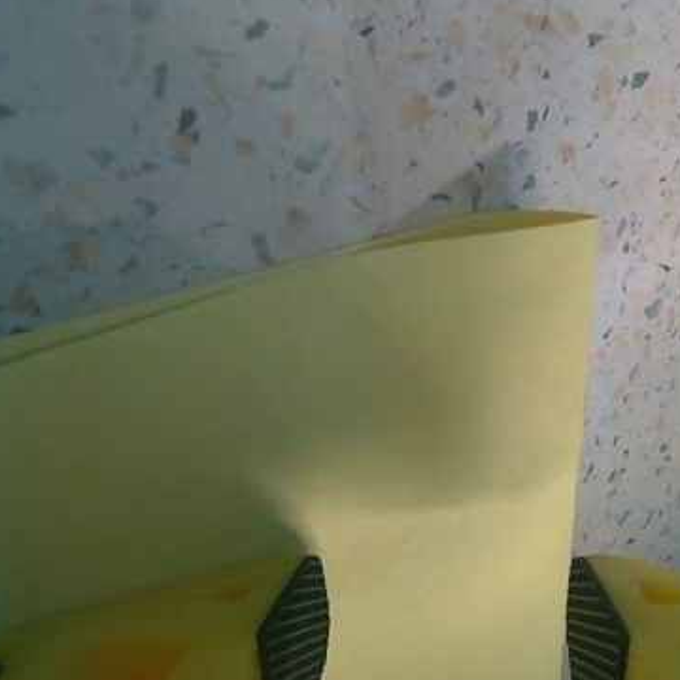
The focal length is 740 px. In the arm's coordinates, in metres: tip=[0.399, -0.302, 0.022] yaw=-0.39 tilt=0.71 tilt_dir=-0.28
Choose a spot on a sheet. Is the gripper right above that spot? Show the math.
Sheet: pixel (301, 412)
Where the gripper would land: (397, 548)
Error right in the image ≈ -0.013 m
Error up in the image ≈ 0.026 m
Image right, in the arm's axes = (cos(yaw), sin(yaw)) = (cos(-0.39), sin(-0.39)) = (0.925, -0.380)
Image up, in the arm's axes = (-sin(yaw), cos(yaw)) = (0.380, 0.925)
Move = error right · image right + error up · image up = -0.013 · (0.925, -0.380) + 0.026 · (0.380, 0.925) = (-0.002, 0.029) m
Target = tip + move = (0.399, -0.302) + (-0.002, 0.029) = (0.397, -0.273) m
Distance to move = √((-0.002)² + 0.029²) = 0.029 m
Lined up (within 0.02 m)? 0.029 ≥ 0.02, so no
